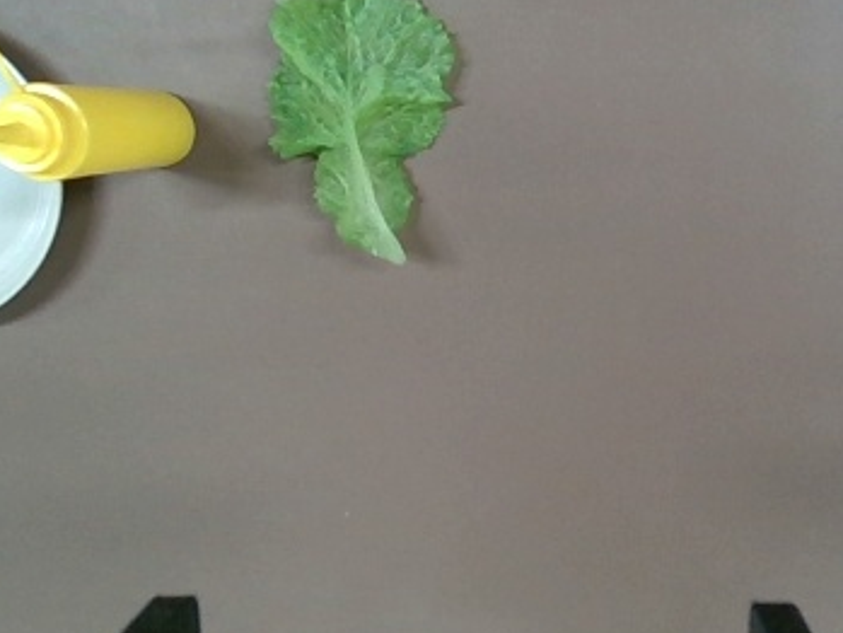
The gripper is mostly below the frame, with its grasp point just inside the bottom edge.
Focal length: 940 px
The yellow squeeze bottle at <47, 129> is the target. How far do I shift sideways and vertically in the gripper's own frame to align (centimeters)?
left 22.2 cm, up 10.0 cm
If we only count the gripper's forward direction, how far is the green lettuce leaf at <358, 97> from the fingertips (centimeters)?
41.7 cm
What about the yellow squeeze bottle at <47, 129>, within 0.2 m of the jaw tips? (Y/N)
N
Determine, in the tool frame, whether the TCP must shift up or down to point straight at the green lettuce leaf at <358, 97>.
up
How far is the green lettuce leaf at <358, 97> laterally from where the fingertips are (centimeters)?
left 9.7 cm
